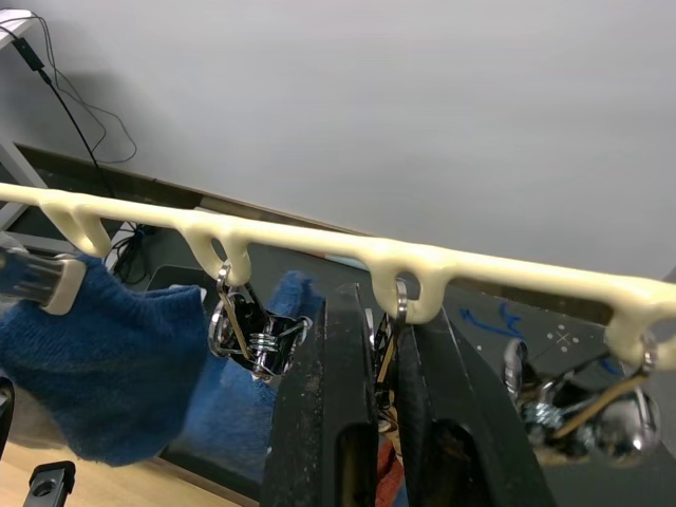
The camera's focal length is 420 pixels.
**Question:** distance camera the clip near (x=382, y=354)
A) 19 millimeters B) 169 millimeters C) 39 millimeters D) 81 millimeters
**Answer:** D)

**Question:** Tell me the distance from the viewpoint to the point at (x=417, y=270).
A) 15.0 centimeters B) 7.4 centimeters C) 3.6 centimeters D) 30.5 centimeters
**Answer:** B)

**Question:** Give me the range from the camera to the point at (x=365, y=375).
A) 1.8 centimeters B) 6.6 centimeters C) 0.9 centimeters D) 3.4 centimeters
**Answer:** B)

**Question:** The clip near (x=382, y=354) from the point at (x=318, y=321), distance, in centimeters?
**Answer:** 1.4 centimeters.

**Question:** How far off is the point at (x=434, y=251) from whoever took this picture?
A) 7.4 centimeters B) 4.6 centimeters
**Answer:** A)

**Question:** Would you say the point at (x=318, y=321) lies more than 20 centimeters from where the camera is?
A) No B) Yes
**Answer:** A)

